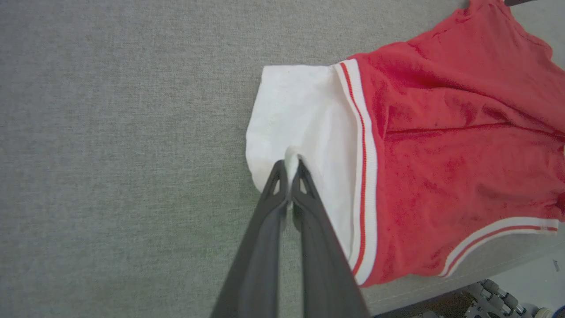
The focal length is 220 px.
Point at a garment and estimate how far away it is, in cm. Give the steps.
Position in the image: (420, 125)
Edges: (383, 47), (455, 268)
Size in the image = sqrt((455 - 383)^2 + (268 - 47)^2) = 232 px
Physical size ≈ 20.2 cm
Distance = focal length * physical size / size in the image = 220 * 20.2 / 232 = 19.2 cm
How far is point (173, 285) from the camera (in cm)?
13.3
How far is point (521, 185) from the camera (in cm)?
20.1
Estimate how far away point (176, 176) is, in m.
0.134
